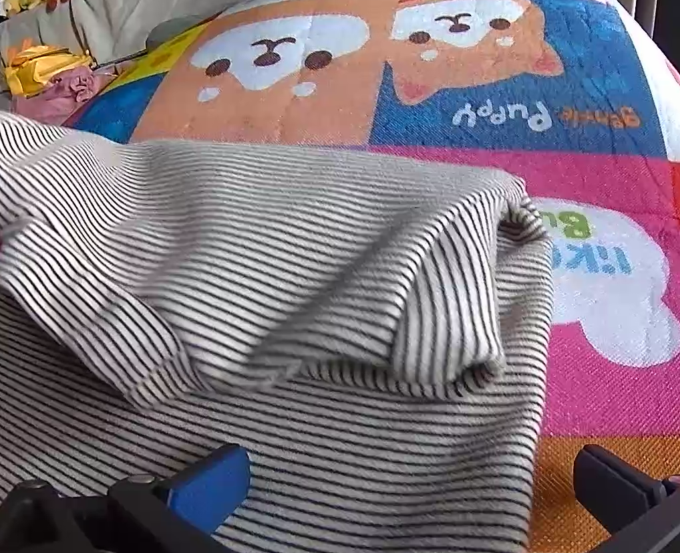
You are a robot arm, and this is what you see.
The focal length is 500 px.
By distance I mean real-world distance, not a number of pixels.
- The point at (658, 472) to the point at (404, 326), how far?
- 100 millimeters
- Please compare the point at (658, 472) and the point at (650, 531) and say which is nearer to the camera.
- The point at (650, 531)
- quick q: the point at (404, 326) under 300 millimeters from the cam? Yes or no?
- Yes
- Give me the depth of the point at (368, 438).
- 143 millimeters
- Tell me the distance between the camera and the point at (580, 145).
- 287 millimeters
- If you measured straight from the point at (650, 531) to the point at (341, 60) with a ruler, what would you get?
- 380 millimeters
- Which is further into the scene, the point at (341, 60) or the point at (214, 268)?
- The point at (341, 60)
